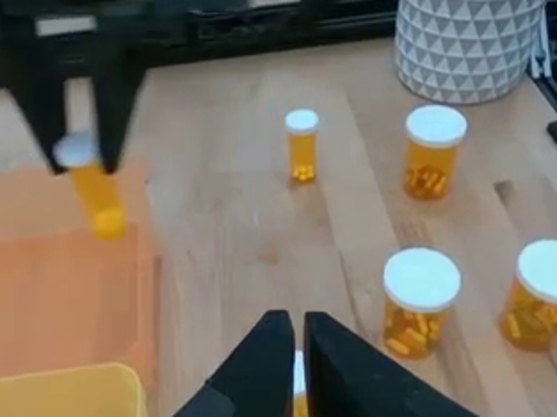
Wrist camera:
### To get the small-capped bottle located at (73, 152) out of the picture by the shortest sideways route, do I slide it right or left?
A. left
B. right
A

### Suppose the small-capped bottle located at (73, 152) stays put and the small bottle located at (422, 271) is blown toward it. Would the small bottle located at (422, 271) drift to the right in the photo?
A. yes
B. no
B

### In pixel coordinates with the origin at the top-left and y increasing downward, which has the smaller y value: the small-capped bottle located at (73, 152) or the small bottle located at (422, 271)?
A. the small-capped bottle
B. the small bottle
A

### If a curtain were drawn across the photo starting from the right edge, would the small bottle located at (422, 271) be hidden before the centre is?
A. yes
B. no
A

